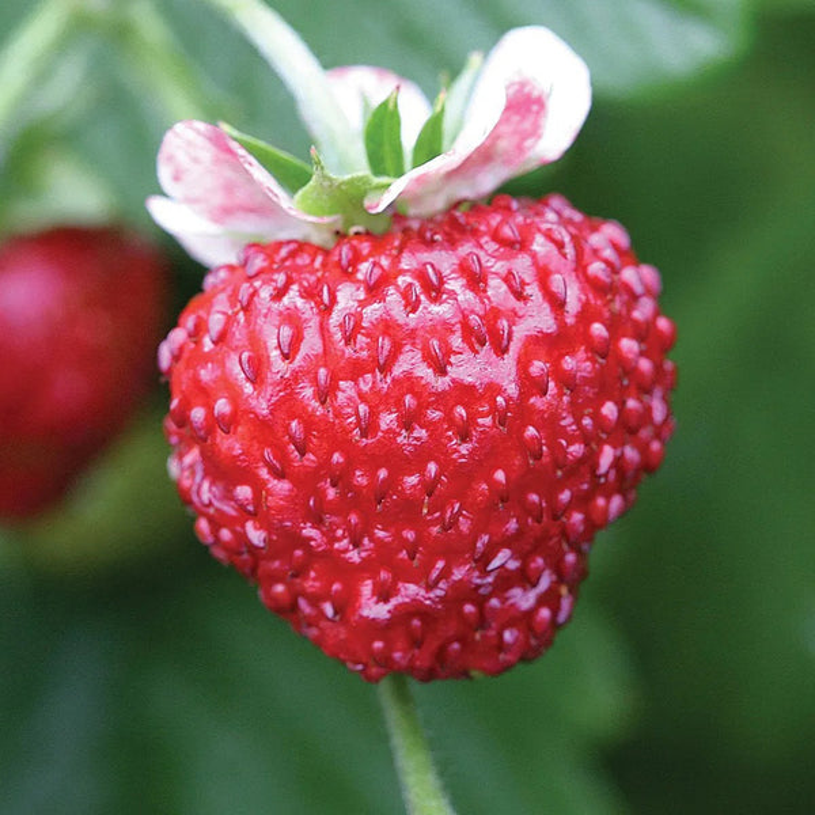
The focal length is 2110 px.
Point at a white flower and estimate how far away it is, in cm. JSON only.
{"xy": [465, 169], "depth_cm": 7.1}
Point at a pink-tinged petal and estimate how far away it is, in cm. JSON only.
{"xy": [504, 124], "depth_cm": 7.0}
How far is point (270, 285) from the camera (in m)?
0.07
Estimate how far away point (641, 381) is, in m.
0.07
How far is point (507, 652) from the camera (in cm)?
7.0
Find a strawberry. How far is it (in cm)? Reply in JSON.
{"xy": [409, 367], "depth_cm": 6.7}
